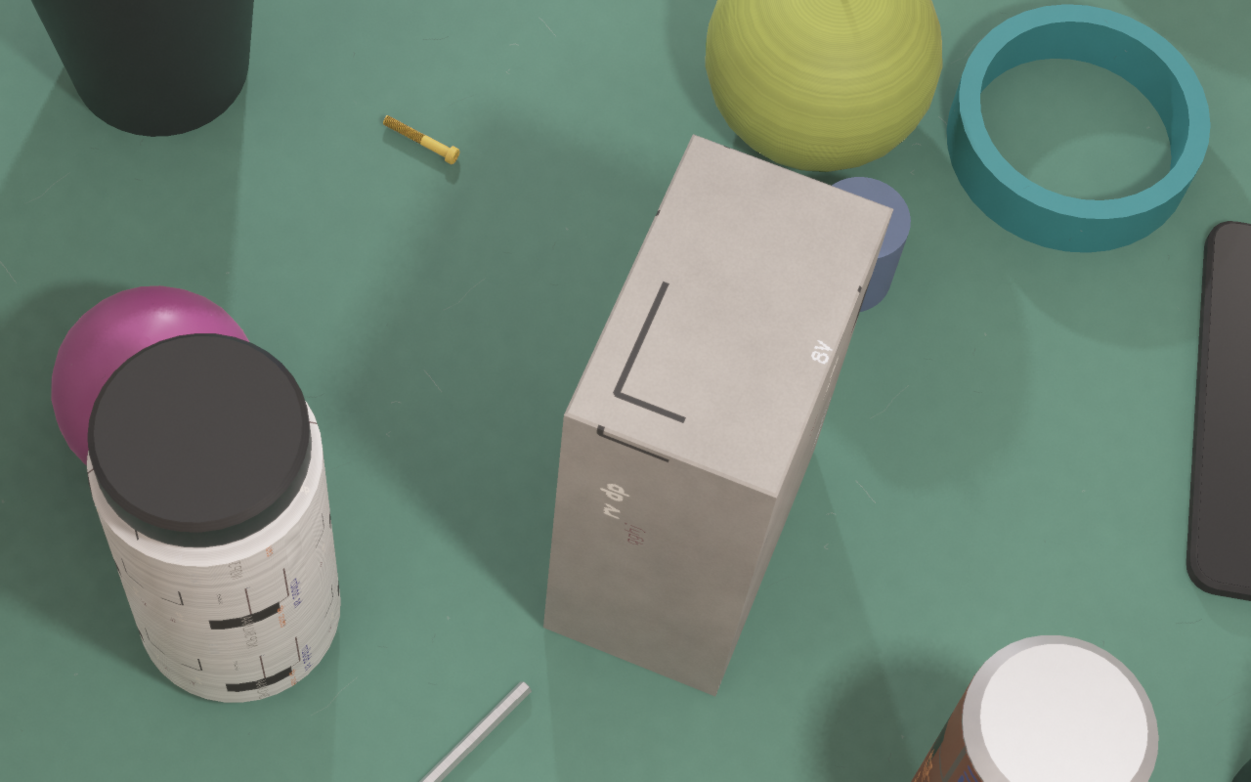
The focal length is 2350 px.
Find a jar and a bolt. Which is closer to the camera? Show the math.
Jar: at (217, 514), depth: about 62.8 cm
Bolt: at (423, 140), depth: about 84.4 cm
Comparison: 62.8 < 84.4
Closer: jar
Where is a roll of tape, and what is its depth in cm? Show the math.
Pixel: (1109, 52)
Endpoints: (959, 85), (1197, 172)
Apparent size = sqrt((1197 - 959)^2 + (172 - 85)^2) = 253 px
True size: about 9.0 cm
Distance from the camera = focal length * true size / apparent size = 2350 * 9.0 / 253 = 83.6 cm
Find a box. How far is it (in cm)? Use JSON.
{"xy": [705, 410], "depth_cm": 62.7}
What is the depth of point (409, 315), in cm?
81.8
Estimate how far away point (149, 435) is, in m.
0.64
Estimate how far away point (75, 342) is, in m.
0.74
